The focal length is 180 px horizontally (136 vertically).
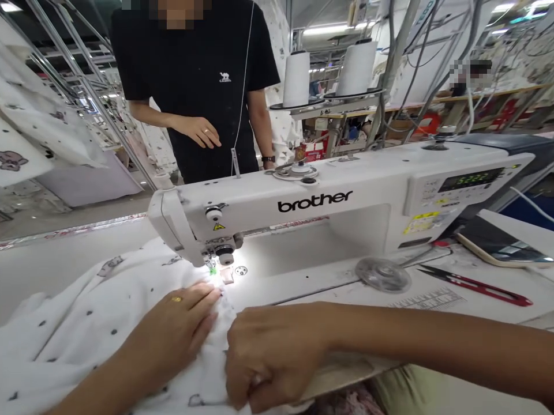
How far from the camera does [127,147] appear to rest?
5.733ft

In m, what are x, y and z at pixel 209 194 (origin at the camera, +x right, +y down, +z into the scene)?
(-0.074, -0.019, 0.189)

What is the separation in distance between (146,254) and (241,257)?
186 millimetres

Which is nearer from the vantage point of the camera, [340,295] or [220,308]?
[220,308]

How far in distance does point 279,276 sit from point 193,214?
0.743 feet

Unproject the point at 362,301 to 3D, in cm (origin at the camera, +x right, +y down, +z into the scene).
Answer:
(11.9, 17.9, 29.2)

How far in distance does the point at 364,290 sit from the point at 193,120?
0.635m

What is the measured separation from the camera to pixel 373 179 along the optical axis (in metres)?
0.233

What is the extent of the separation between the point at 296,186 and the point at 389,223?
0.605 ft

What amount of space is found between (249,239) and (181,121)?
48.5cm

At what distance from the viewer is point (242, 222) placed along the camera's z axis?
0.204 m

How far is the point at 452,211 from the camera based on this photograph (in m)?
0.338

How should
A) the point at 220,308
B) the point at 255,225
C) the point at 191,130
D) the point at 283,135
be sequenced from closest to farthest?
the point at 255,225, the point at 220,308, the point at 191,130, the point at 283,135

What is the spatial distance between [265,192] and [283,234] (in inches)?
9.65

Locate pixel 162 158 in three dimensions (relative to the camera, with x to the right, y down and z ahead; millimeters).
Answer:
(-1282, -743, 1810)

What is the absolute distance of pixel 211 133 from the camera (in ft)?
1.618

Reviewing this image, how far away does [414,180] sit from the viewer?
0.814ft

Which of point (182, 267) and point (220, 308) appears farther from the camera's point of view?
point (182, 267)

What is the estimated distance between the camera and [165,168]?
1.989 m

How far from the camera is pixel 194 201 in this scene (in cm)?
17.7

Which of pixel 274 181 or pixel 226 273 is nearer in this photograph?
pixel 274 181

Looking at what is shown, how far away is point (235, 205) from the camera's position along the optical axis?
18.8 cm

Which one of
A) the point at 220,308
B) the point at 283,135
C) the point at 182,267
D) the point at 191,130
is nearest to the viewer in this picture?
the point at 220,308
